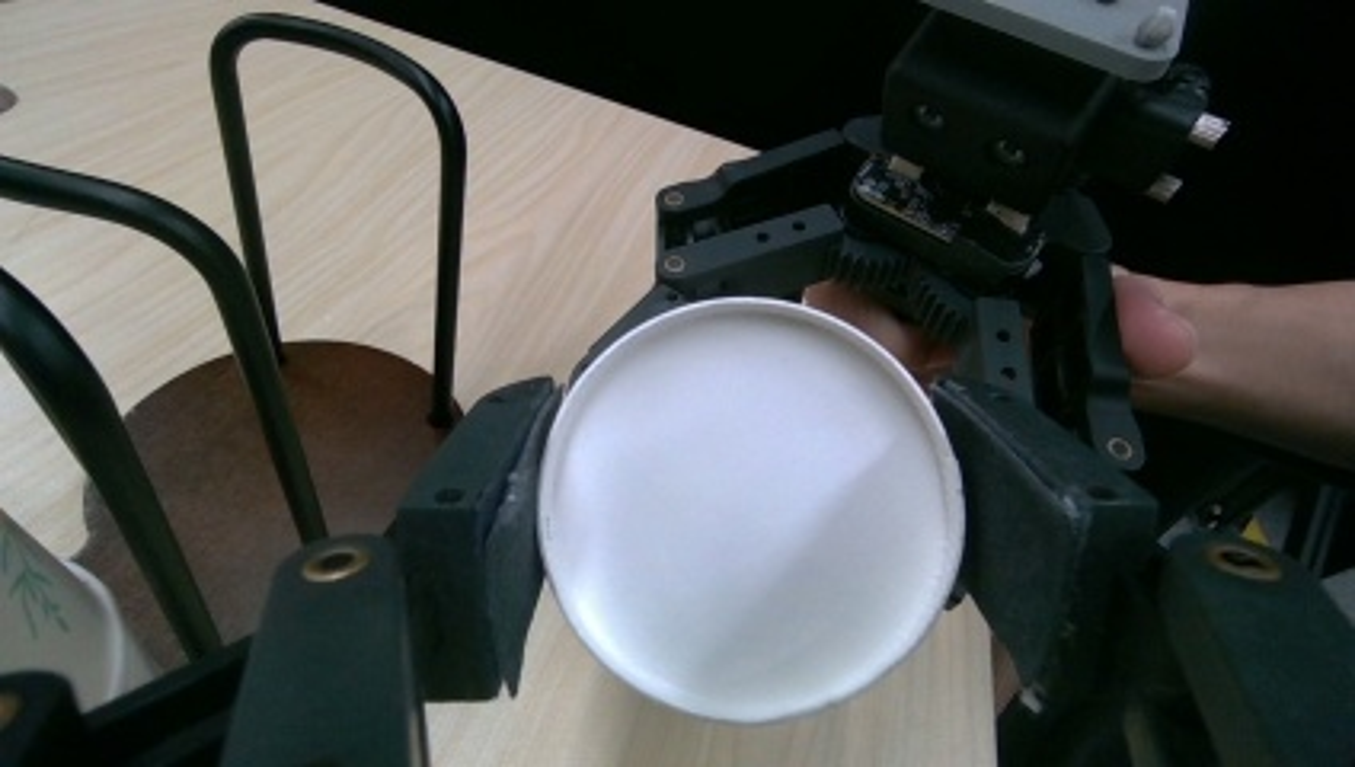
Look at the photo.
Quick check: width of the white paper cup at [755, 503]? 51 millimetres
